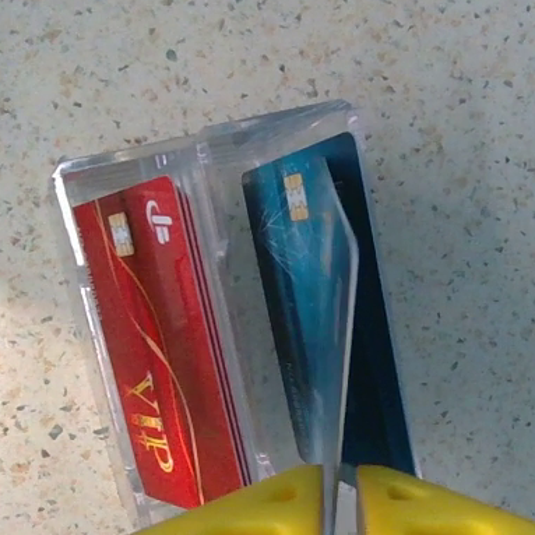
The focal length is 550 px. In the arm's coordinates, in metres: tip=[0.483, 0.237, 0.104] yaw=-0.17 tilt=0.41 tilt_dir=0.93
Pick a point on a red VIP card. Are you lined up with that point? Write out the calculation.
Red VIP card: pixel (157, 340)
Going straight down, the gripper lands at: (288, 370)
Offset right in the image ≈ -0.035 m
Offset up in the image ≈ 0.020 m
Image right, in the arm's axes = (cos(yaw), sin(yaw)) = (cos(-0.17), sin(-0.17)) = (0.986, -0.169)
Image up, in the arm's axes = (-sin(yaw), cos(yaw)) = (0.169, 0.986)
Move = offset right · image right + offset up · image up = -0.035 · (0.986, -0.169) + 0.020 · (0.169, 0.986) = (-0.031, 0.026) m
Target = tip + move = (0.483, 0.237) + (-0.031, 0.026) = (0.452, 0.263) m
Distance to move = √((-0.031)² + 0.026²) = 0.040 m
Lined up (within 0.02 m)? 0.040 ≥ 0.02, so no
